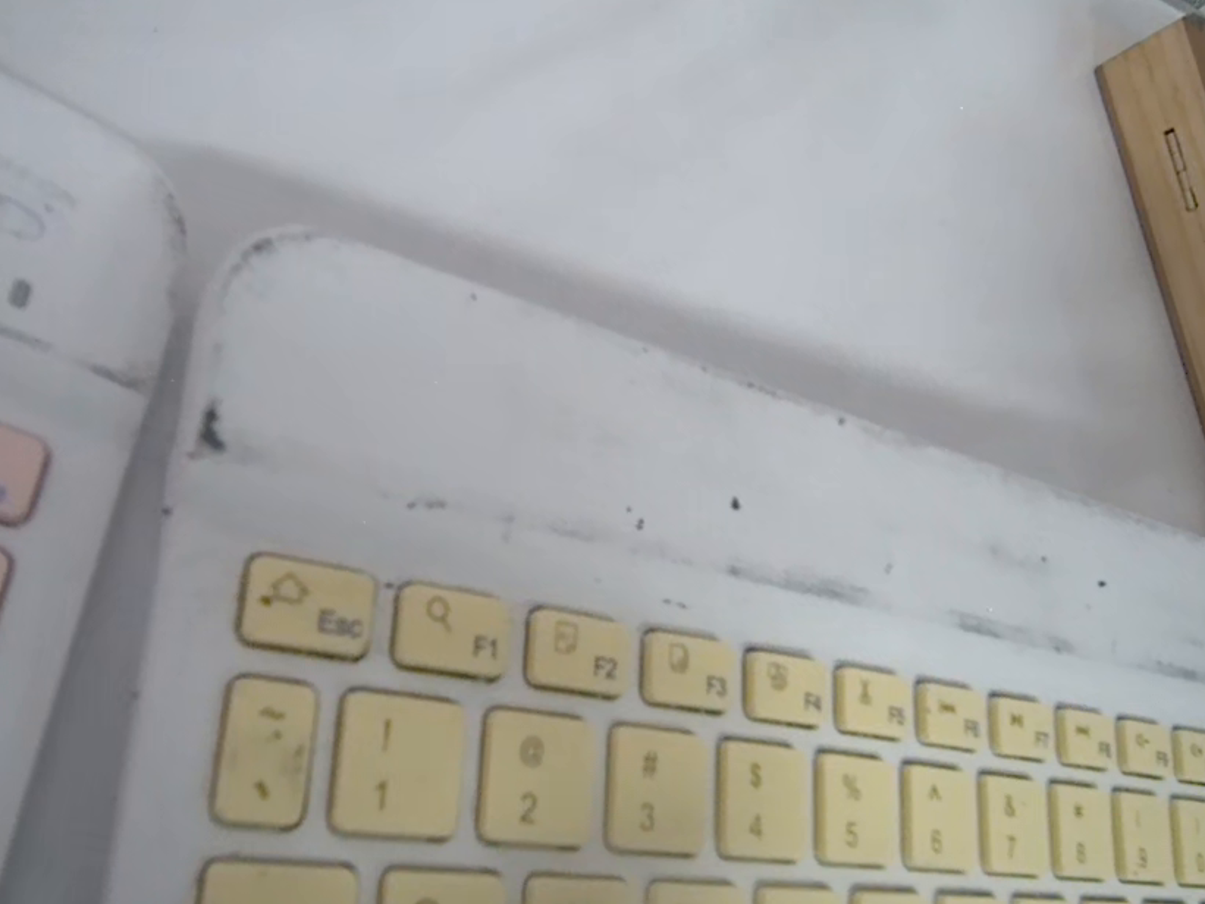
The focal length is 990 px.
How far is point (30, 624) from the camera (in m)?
0.100
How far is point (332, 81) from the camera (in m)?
0.140
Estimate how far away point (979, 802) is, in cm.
14.3
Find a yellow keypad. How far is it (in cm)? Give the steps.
Location: (445, 624)
Edges: (394, 623), (507, 639)
Size in the image = √((507 − 394)² + (639 − 623)²) = 114 px
Physical size ≈ 1.3 cm
Depth = focal length × physical size / size in the image = 990 × 1.3 / 114 = 11.3 cm
